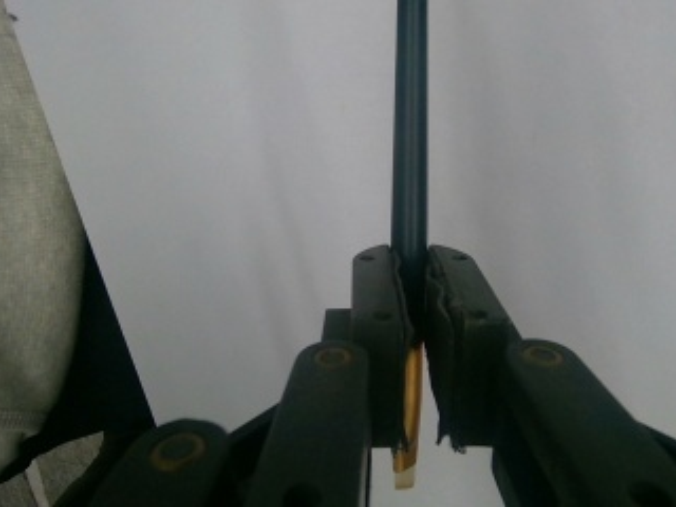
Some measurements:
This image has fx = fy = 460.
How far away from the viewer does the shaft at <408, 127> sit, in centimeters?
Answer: 9cm or so.
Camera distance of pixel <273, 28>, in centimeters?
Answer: Roughly 18cm from the viewpoint.
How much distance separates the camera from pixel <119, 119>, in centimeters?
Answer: 19cm or so.
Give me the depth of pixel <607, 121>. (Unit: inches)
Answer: The camera is 7in from pixel <607, 121>.
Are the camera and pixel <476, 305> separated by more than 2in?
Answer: Yes.
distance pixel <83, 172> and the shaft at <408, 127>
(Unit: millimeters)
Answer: Just about 159mm.
